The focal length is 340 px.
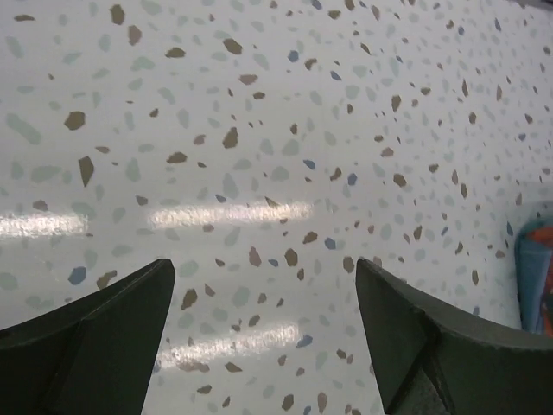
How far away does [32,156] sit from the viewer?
0.279m

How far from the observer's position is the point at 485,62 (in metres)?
0.513

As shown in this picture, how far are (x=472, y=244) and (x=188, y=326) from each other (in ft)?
1.260

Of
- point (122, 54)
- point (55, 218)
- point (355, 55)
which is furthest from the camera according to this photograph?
point (355, 55)

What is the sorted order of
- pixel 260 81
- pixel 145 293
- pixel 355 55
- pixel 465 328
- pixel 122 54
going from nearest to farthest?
pixel 465 328 < pixel 145 293 < pixel 122 54 < pixel 260 81 < pixel 355 55

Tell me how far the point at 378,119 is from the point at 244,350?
0.310 m

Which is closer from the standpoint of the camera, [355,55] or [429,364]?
[429,364]

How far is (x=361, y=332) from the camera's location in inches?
14.92

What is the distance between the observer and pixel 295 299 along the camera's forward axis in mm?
353

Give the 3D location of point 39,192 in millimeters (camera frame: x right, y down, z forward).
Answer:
(-203, -15, 278)

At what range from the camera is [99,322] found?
86mm

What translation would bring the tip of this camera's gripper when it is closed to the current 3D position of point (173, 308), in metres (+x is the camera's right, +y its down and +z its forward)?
(-0.092, 0.065, 0.159)

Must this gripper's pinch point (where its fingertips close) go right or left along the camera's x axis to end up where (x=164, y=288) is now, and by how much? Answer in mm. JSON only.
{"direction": "left", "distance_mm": 39}

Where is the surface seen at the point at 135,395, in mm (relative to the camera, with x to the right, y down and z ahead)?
(-48, 60, 108)

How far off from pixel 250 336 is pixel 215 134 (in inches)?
8.05

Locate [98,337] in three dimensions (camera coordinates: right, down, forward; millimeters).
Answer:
(-47, 33, 86)

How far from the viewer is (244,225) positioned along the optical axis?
341 millimetres

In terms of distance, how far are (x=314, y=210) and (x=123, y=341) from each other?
289 millimetres

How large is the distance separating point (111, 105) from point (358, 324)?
338mm

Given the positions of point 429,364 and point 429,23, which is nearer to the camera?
point 429,364

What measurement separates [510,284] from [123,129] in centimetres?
53.7

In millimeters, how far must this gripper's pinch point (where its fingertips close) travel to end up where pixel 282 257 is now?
207

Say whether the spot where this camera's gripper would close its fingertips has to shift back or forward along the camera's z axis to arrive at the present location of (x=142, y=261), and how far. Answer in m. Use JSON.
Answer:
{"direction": "forward", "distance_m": 0.154}

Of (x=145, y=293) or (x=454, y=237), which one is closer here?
(x=145, y=293)

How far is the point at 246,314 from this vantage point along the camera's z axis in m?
0.332

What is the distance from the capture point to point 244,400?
322mm

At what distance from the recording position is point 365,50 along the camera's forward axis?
0.427 metres
